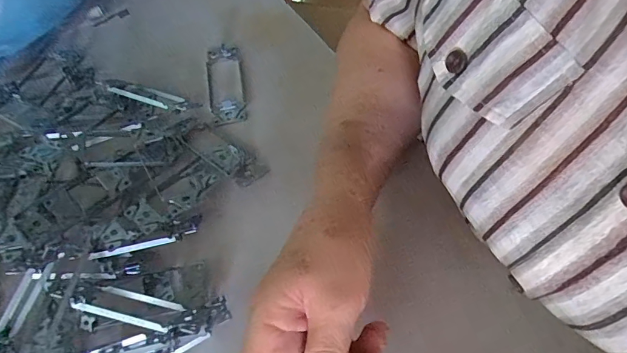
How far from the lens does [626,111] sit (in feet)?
0.637

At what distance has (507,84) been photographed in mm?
226

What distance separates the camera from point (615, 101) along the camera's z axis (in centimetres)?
19.9

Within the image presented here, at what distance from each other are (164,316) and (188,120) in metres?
0.187

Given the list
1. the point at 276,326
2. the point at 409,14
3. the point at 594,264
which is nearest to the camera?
the point at 594,264

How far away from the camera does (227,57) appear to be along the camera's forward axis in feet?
1.541

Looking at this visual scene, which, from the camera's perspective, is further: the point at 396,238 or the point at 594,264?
the point at 396,238

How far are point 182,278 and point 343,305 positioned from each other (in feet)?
0.518

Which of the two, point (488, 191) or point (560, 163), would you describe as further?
point (488, 191)

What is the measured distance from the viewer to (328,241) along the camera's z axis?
0.254 metres

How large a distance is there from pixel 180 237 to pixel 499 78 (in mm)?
259

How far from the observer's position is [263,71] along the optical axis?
18.24 inches

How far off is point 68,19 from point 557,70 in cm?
50.6

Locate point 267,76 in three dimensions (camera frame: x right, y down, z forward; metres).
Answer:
(-0.049, -0.107, 0.460)

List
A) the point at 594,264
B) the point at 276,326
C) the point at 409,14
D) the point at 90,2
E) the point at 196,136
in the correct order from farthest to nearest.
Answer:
the point at 90,2, the point at 196,136, the point at 409,14, the point at 276,326, the point at 594,264

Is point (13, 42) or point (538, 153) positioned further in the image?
point (13, 42)

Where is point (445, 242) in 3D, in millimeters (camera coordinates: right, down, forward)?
(108, 54, 353)

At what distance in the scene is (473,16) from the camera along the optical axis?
0.236 m

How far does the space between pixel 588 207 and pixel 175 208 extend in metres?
0.286

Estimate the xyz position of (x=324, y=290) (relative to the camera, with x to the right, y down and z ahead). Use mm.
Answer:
(6, 63, 240)

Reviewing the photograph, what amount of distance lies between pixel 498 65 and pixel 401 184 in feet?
0.504

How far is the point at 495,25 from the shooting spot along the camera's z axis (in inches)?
8.90

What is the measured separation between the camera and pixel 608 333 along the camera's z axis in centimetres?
21.6
